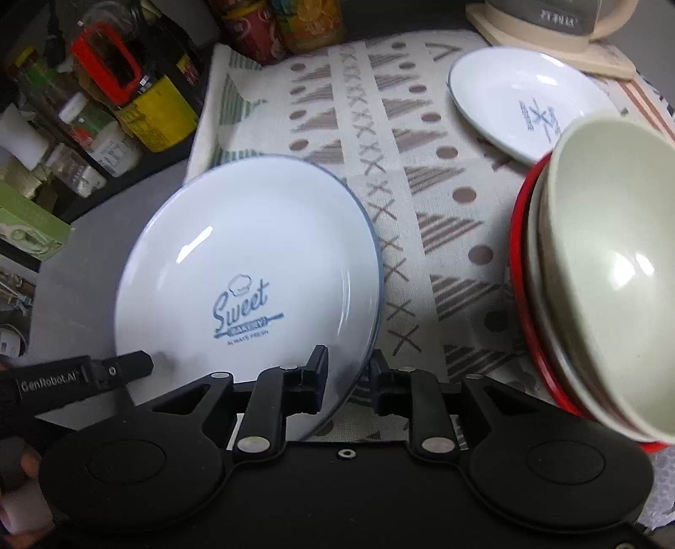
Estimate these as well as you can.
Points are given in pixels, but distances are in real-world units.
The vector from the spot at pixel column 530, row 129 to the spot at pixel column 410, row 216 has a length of 14.6cm.
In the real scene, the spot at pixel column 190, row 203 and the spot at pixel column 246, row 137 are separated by 12.9cm, point to point.
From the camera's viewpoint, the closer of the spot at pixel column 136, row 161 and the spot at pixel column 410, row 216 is the spot at pixel column 410, row 216.
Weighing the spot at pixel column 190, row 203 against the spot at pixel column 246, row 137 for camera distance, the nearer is the spot at pixel column 190, row 203.
